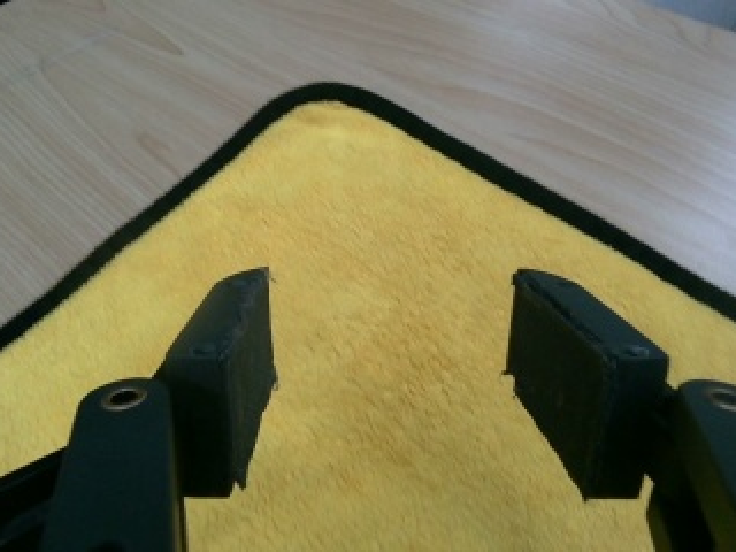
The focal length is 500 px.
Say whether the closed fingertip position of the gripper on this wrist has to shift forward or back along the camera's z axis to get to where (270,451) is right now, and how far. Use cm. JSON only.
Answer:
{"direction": "forward", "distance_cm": 3.8}

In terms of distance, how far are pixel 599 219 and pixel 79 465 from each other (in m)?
0.195

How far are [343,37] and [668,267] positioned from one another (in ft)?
0.639

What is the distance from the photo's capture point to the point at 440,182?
210 mm

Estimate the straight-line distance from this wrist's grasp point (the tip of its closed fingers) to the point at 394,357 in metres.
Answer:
0.059

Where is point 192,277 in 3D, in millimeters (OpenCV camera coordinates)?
(-66, 0, 186)

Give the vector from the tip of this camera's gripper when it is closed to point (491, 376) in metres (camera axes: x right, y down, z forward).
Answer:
(0.035, 0.026, 0.052)

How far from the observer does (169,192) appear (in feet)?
0.686

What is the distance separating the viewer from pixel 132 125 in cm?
23.3

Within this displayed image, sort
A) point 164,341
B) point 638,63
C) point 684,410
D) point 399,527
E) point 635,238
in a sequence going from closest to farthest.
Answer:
point 684,410, point 399,527, point 164,341, point 635,238, point 638,63

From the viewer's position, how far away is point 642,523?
5.52 inches

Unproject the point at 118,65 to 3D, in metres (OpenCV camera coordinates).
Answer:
(-0.132, -0.111, 0.258)

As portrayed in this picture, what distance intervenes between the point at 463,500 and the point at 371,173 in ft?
0.431

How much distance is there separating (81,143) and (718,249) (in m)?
0.271

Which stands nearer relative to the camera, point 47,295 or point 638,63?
point 47,295

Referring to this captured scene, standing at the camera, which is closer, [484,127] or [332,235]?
[332,235]

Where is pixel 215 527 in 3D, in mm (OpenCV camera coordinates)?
(-43, 71, 140)

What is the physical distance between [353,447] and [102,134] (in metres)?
0.186

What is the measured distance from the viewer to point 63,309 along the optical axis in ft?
0.586

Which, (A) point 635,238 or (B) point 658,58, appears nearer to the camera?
(A) point 635,238

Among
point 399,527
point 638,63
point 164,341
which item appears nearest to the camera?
point 399,527

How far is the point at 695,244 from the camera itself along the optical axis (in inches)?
7.57

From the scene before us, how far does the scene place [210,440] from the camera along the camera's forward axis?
0.070m

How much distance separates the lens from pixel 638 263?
0.616ft

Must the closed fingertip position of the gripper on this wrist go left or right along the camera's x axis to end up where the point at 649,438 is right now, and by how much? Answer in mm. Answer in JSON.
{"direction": "right", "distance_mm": 35}

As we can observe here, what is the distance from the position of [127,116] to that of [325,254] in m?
0.129

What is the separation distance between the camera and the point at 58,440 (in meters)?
0.152
